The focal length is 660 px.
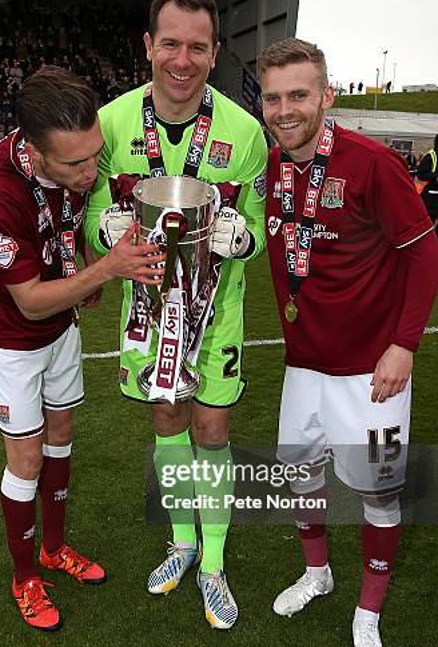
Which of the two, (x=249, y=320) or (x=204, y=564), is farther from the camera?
(x=249, y=320)

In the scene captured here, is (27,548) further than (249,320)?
No

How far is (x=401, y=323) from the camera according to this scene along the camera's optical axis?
2.13 meters

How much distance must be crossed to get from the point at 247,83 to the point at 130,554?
79.0ft

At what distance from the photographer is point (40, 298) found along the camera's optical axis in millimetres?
2078

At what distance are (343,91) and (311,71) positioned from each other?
79.0 metres

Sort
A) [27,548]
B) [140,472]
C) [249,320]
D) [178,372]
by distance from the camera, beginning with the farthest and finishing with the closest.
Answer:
[249,320]
[140,472]
[27,548]
[178,372]

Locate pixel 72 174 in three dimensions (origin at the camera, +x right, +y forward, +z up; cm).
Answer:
(-45, 205, 46)

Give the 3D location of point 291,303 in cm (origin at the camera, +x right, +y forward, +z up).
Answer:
(26, 236, 7)

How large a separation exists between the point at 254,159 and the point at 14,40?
91.5 feet

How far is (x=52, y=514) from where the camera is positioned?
9.21 feet

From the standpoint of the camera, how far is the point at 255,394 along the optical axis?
4823 mm

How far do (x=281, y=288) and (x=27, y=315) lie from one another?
0.90 metres

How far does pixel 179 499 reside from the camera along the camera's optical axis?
2942 millimetres

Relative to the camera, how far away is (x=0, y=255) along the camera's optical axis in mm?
2053

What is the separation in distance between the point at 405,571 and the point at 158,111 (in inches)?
86.9

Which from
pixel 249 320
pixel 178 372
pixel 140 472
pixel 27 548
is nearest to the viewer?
pixel 178 372

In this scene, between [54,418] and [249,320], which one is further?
[249,320]

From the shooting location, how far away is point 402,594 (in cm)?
277

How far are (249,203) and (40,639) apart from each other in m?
1.82

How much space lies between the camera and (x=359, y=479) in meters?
2.35

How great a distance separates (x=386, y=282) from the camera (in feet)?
7.33

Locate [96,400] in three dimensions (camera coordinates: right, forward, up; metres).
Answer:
(-0.86, 4.60, -0.54)
